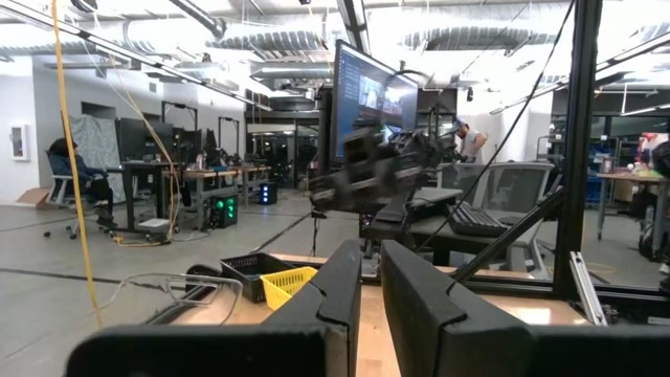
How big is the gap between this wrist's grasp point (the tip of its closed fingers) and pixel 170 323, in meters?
0.57

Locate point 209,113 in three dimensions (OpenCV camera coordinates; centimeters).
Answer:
(-225.4, -138.3, 596.4)

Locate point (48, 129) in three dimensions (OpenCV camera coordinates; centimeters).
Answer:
(-487.7, -105.9, 566.0)

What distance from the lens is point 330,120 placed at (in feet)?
4.01

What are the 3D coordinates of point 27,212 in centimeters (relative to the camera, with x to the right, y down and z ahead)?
(-481.4, 31.0, 521.1)

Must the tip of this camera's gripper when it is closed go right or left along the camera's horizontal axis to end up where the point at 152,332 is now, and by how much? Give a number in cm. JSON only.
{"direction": "left", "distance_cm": 3.0}

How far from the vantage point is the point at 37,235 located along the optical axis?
4329mm

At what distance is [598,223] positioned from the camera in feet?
15.52

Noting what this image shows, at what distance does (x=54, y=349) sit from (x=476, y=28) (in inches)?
196.75

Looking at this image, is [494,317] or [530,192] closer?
[494,317]

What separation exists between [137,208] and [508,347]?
579.3 centimetres

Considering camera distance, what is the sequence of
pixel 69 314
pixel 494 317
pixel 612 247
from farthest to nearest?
pixel 612 247
pixel 69 314
pixel 494 317

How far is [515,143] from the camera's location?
491.3 cm

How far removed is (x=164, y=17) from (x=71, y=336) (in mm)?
4642

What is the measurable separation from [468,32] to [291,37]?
2339 millimetres

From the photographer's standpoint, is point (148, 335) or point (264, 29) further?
point (264, 29)

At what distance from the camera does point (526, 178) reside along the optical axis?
1.83m

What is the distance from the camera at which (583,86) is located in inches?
26.00

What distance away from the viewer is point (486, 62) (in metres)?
5.29

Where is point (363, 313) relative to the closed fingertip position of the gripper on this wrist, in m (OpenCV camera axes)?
(0.038, 0.205, 0.514)

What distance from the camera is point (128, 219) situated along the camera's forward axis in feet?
14.78

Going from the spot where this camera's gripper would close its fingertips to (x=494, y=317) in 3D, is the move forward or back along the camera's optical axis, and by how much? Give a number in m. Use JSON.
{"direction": "back", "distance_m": 0.049}

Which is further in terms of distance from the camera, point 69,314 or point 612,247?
point 612,247

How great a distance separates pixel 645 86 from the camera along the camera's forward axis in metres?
5.03

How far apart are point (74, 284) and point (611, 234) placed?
6459 millimetres

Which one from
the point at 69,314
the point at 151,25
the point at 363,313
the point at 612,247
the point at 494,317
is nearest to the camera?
the point at 494,317

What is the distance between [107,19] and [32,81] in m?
1.75
